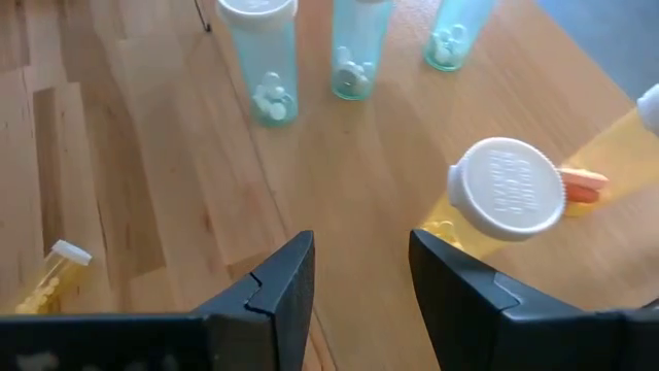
For the white cap at (507,191) to have a smaller x coordinate than the yellow bottle at (619,155), which way must the x-axis increase across the image: left or right?
[1] right [2] left

1

From the camera's view, can you rule out the white cap at (507,191) being to the left of the yellow bottle at (619,155)?
[1] yes [2] no

2

